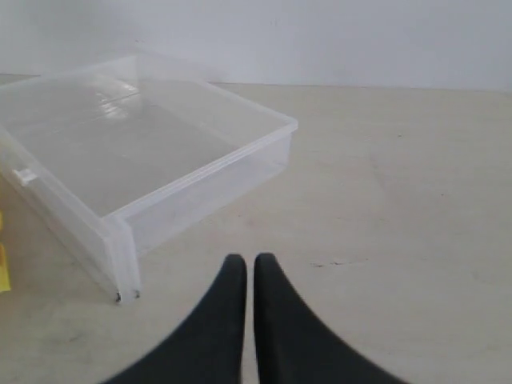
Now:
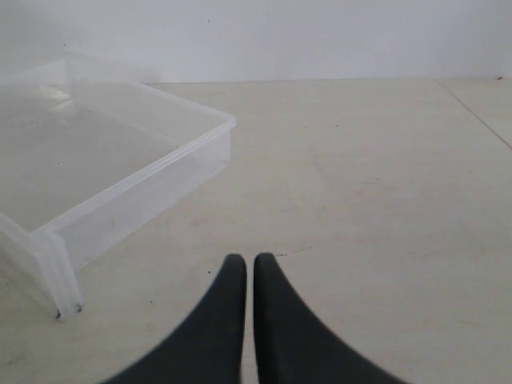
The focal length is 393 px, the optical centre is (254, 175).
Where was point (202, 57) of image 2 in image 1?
[265, 59]
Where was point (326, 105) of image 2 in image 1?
[387, 114]
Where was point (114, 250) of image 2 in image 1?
[172, 241]
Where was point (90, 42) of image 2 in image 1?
[160, 40]
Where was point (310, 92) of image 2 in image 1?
[372, 100]
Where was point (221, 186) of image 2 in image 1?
[276, 189]
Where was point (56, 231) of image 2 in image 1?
[123, 219]
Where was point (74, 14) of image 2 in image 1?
[147, 13]
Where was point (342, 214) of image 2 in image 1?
[400, 228]
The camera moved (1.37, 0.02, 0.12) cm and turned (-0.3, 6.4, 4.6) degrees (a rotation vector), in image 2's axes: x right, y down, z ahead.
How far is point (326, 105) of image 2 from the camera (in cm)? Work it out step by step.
In image 1: (387, 114)
Lens distortion: small
With the camera's turn undone = (387, 114) rotated by (0.3, -6.4, -4.6) degrees = (335, 105)
Shift in x = 335 - 326 = 9 px, too small to triangulate
Depth by eye ~ 60.4 cm
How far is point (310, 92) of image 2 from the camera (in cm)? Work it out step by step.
In image 1: (372, 100)
Lens distortion: small
With the camera's turn undone = (372, 100) rotated by (0.3, -6.4, -4.6) degrees = (319, 93)
Shift in x = 319 - 310 = 9 px, too small to triangulate
Depth by eye ~ 64.2 cm
